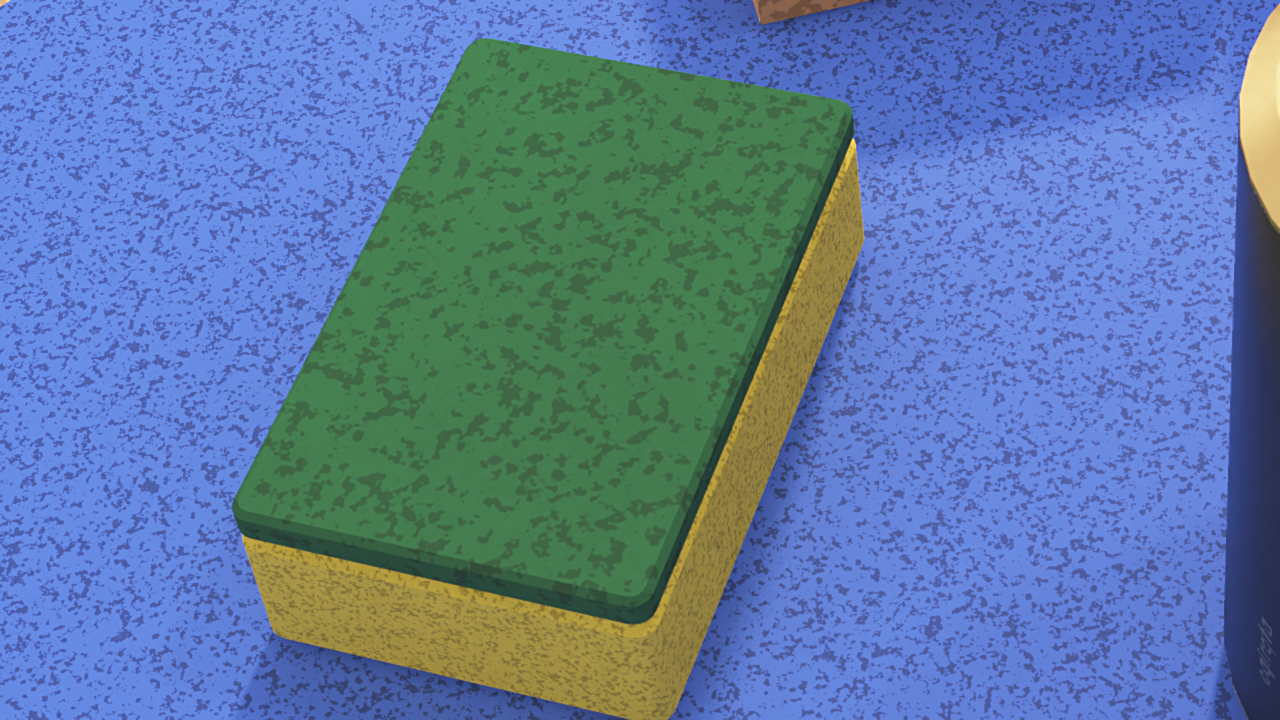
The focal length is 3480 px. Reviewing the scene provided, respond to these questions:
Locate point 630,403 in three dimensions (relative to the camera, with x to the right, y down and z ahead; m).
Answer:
(-0.001, 0.006, 0.476)

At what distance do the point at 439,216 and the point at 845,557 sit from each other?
0.08m

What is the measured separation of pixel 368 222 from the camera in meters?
0.55

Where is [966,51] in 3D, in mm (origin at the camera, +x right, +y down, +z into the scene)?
(52, -49, 554)

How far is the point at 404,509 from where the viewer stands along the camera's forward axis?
469mm

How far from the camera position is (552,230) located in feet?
1.63

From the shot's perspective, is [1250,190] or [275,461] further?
[275,461]

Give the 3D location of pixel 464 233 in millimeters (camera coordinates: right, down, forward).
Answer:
(-25, -18, 500)

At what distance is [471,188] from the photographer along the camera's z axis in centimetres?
50.5

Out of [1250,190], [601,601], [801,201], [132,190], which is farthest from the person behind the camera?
[132,190]

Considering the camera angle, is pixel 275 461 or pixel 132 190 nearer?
pixel 275 461

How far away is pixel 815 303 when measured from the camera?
0.51m

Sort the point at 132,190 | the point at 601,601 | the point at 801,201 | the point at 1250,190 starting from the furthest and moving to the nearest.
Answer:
the point at 132,190
the point at 801,201
the point at 601,601
the point at 1250,190

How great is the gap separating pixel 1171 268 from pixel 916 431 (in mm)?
48

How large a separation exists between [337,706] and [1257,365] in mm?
147

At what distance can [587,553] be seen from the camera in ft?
1.51

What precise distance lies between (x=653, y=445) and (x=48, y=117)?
0.15m

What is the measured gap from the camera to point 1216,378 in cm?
50.7

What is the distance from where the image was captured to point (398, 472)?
47.3 centimetres

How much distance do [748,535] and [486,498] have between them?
4.7cm

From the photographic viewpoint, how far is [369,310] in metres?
0.49

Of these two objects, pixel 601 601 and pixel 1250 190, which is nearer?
pixel 1250 190
